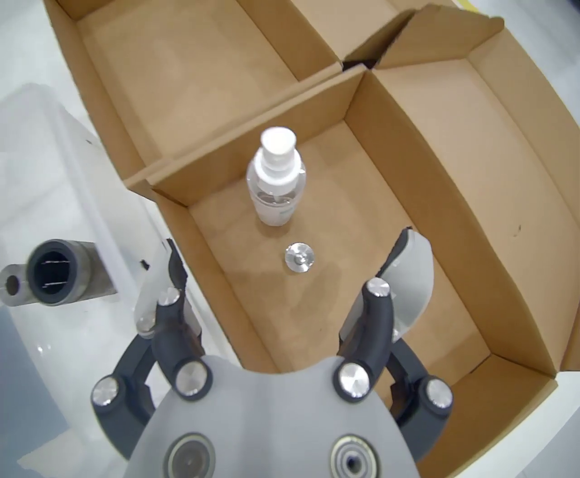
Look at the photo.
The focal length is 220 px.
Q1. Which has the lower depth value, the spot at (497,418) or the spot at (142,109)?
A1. spot at (497,418)

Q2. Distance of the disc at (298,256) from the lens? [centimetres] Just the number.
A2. 22.0

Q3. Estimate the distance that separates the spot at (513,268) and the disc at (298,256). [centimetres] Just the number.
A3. 18.5

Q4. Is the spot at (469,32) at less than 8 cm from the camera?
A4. No.

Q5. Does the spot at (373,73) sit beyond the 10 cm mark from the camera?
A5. Yes.

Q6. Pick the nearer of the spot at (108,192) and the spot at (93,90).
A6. spot at (108,192)

